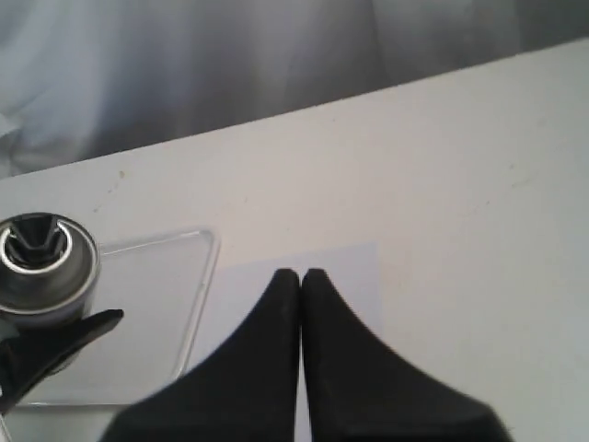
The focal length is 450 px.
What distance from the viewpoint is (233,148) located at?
61.0 cm

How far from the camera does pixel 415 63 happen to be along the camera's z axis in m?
0.623

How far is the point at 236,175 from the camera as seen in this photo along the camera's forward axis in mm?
571

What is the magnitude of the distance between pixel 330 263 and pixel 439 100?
24.0cm

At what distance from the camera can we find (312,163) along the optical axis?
1.755 ft

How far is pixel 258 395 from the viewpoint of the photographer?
2.40 inches

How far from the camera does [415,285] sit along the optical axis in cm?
38.8

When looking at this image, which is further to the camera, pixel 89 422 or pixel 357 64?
pixel 357 64

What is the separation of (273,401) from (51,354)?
0.954 feet

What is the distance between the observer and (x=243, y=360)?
7.3cm

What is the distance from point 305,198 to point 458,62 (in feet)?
0.986

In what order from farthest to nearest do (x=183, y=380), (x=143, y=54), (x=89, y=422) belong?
1. (x=143, y=54)
2. (x=89, y=422)
3. (x=183, y=380)

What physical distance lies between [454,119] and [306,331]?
1.493 feet

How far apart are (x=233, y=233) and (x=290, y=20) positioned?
0.303m

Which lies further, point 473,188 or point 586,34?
point 586,34

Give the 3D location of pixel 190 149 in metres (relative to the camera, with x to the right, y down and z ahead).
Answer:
(-0.146, -0.075, 0.646)

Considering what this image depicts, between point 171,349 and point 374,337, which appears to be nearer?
point 374,337

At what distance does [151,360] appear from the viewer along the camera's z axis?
1.403 ft

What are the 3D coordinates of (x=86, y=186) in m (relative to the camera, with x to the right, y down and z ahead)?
(-0.306, -0.024, 0.678)

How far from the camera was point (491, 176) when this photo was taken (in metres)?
0.432

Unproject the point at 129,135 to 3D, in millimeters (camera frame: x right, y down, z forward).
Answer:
(-287, -117, 798)

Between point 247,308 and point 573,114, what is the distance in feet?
1.205

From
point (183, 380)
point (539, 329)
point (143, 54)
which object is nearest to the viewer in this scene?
point (183, 380)
